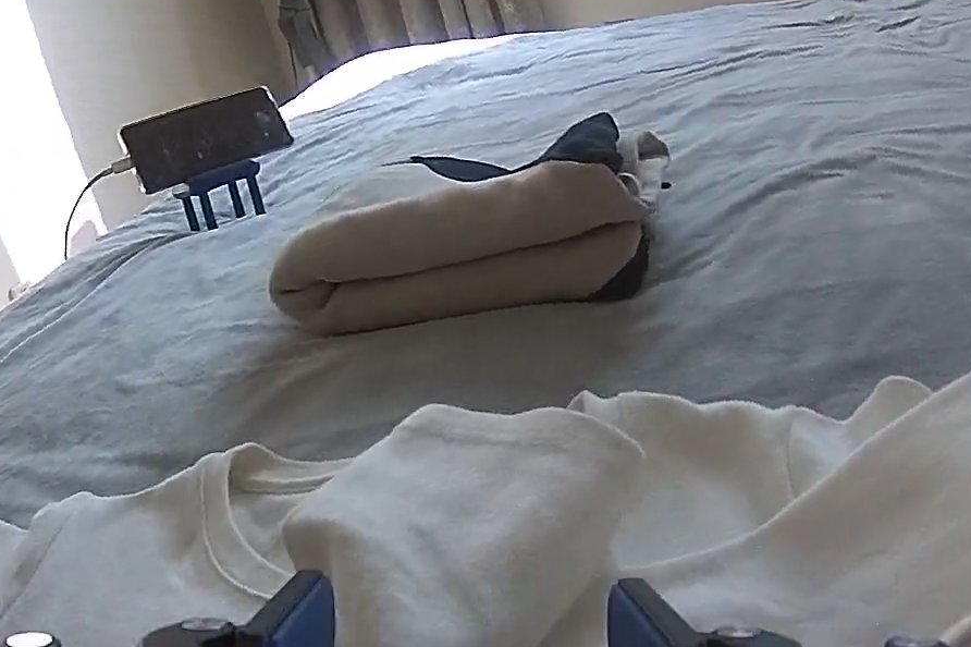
The phone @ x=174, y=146 would end up on which side, right or left, if the picture were turned through 180°? -> right
If you counted objects on each side of the photo's vertical midline, which side's count, right or left, would leave out the phone? -> right
